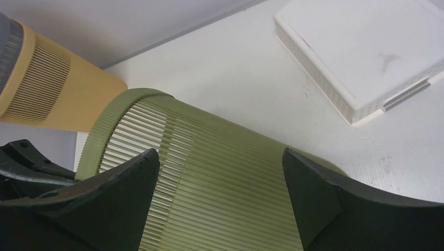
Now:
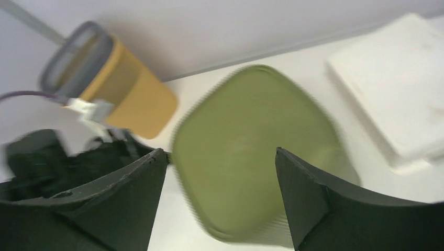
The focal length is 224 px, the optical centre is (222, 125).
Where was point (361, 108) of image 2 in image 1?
[313, 64]
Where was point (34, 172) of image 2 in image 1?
moved
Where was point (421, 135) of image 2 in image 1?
[373, 84]
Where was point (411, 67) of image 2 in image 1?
[358, 12]
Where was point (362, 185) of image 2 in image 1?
[323, 144]
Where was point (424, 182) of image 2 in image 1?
[380, 131]
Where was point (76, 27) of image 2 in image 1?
out of view
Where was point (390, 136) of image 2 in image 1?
[344, 90]
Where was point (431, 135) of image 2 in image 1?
[381, 83]
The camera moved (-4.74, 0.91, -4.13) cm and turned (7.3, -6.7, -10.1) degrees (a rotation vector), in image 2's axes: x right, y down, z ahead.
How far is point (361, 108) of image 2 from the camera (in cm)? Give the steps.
In image 1: (313, 64)
Lens distortion: small
With the camera's turn undone = (313, 64) rotated by (-7.3, 6.7, 10.1) degrees = (350, 111)
Disparity in x = 350 - 361 = -11 px
Pixels from centre = 350 - 222 = 128 px
Depth = (focal length × move right - pixels from centre × move ahead) / disparity = (224 × (-4.74) - 128 × (-4.13)) / (-11) = (-1061.76 - (-528.64)) / (-11) = -533.12 / (-11) = 48.5 cm
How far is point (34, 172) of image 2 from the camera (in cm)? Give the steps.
In image 1: it moved, so can't triangulate
Depth by eye ≈ 30.1 cm
